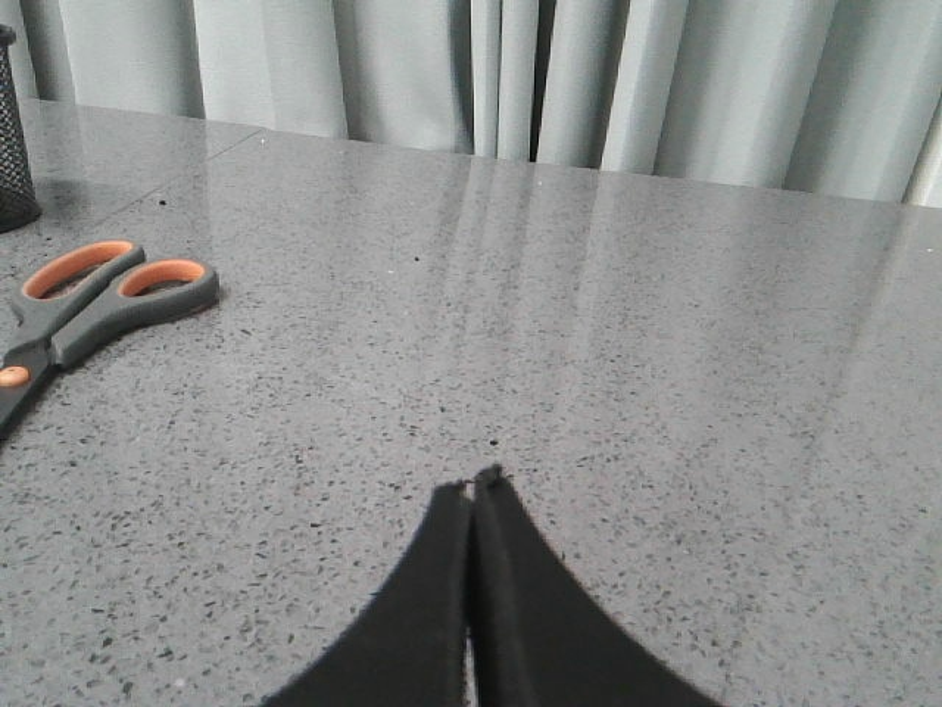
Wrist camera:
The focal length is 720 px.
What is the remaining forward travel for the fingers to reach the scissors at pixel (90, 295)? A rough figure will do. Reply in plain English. Only counting the approach direction, the scissors at pixel (90, 295) is forward of the fingertip plane by 20 cm.
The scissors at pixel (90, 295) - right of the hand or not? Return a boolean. false
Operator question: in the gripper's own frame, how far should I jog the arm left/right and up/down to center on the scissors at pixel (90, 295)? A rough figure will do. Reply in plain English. Aligning the claw with the scissors at pixel (90, 295) in the tool frame takes 16 cm to the left and 2 cm down.
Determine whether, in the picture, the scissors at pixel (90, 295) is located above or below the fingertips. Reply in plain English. In the picture, the scissors at pixel (90, 295) is above the fingertips.
